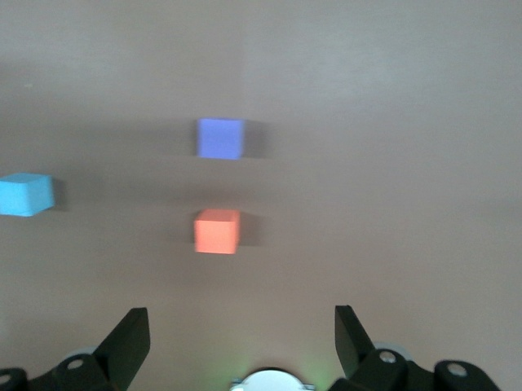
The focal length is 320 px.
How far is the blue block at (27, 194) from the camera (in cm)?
58.8
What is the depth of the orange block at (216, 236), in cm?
58.0
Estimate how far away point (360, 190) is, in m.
0.56
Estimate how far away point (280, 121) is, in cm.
53.0
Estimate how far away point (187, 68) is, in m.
0.52
